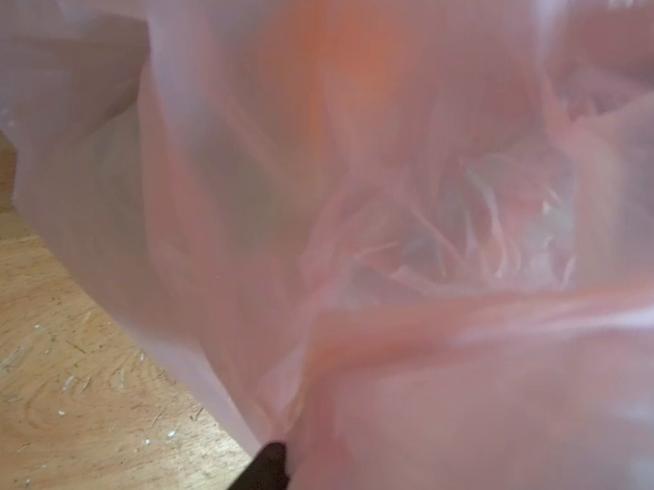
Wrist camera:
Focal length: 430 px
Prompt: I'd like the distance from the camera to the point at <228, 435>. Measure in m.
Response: 0.23 m

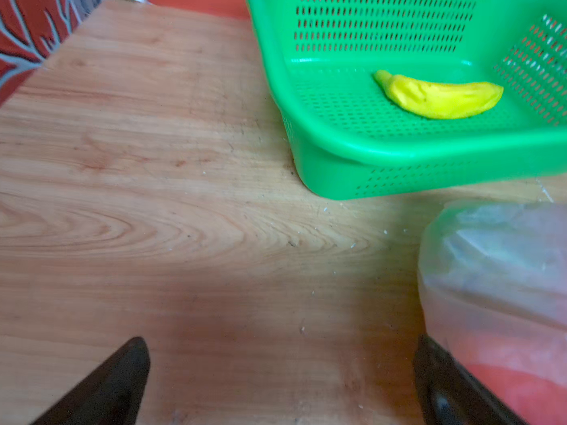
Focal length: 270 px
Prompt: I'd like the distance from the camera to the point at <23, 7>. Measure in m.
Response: 0.30 m

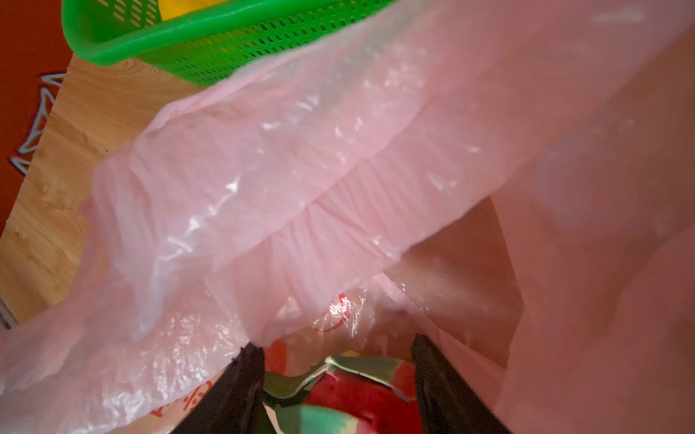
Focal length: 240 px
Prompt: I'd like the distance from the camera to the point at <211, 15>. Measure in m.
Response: 0.15 m

